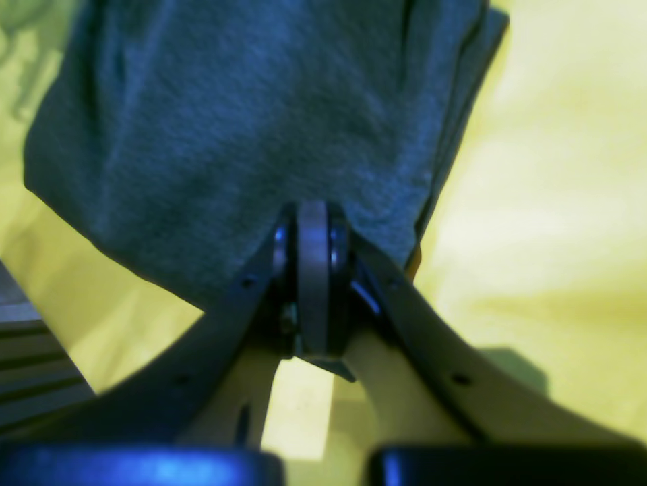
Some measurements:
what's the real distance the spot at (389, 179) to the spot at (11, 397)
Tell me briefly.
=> 0.290 m or so.
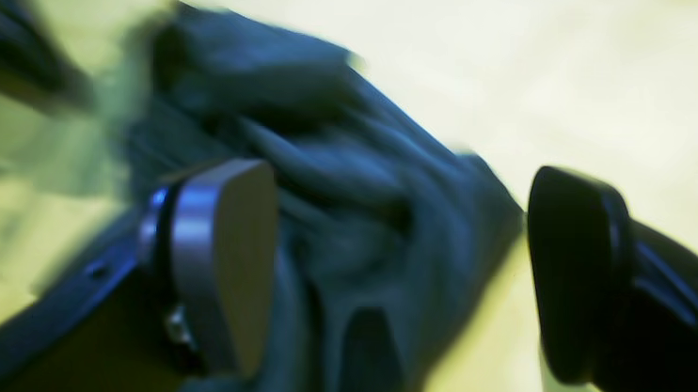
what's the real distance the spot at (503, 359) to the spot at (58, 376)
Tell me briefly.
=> 0.198 m or so.
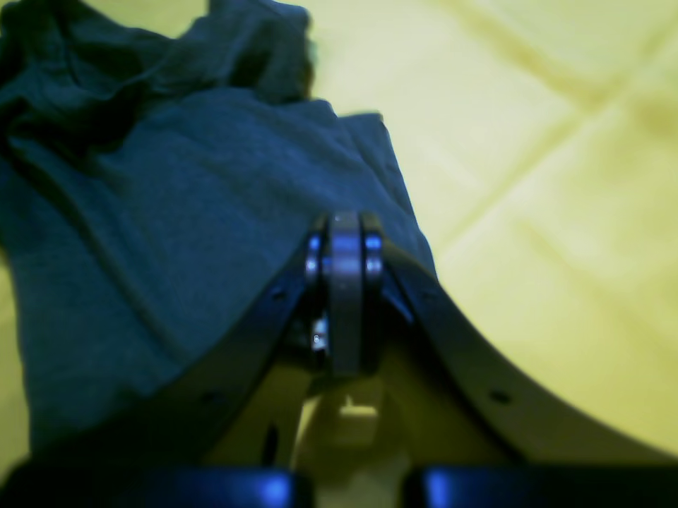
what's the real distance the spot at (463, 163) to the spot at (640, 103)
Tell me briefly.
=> 0.116 m or so.
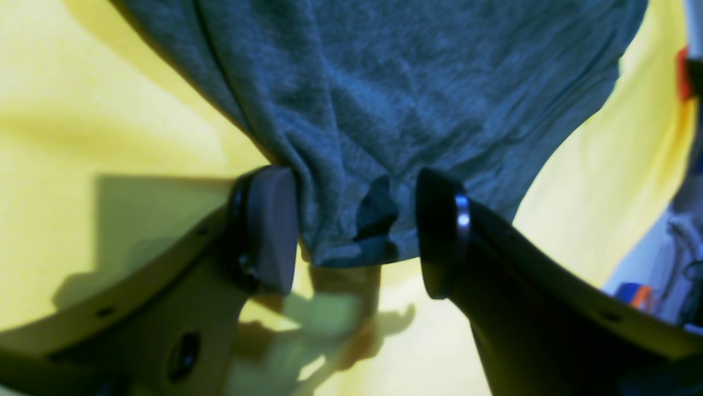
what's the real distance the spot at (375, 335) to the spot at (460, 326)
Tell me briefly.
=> 0.063 m or so.
